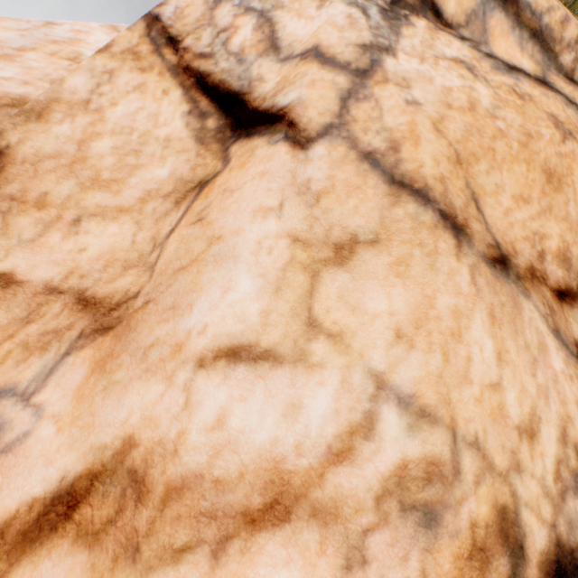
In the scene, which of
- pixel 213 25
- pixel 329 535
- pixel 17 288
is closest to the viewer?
pixel 329 535

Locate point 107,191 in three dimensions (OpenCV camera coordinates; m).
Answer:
(-1.91, -1.02, 3.05)

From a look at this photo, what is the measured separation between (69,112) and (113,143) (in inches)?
23.6

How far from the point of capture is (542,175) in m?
3.51

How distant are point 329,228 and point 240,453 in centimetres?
172

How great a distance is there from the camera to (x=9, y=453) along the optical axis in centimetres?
195

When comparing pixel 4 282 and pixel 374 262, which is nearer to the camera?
pixel 374 262

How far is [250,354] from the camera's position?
1920 mm

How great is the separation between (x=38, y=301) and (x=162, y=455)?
2.12 meters

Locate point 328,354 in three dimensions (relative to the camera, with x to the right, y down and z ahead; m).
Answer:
(0.27, 0.45, 1.98)

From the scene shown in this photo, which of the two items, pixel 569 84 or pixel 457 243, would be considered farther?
pixel 569 84

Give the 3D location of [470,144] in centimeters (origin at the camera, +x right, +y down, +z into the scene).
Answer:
(196, -157, 313)

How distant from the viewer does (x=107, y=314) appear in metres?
2.56

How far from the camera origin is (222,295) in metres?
2.09

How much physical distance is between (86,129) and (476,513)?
483 centimetres

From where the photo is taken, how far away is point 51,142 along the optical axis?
309cm

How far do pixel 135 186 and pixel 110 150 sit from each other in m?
0.52

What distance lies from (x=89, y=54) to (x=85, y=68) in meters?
1.19

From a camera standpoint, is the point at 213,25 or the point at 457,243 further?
the point at 213,25

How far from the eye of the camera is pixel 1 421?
210cm

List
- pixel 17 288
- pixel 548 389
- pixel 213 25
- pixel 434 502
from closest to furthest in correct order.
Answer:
pixel 434 502 < pixel 548 389 < pixel 17 288 < pixel 213 25

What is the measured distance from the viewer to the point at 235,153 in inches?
120

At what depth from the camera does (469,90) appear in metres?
3.64
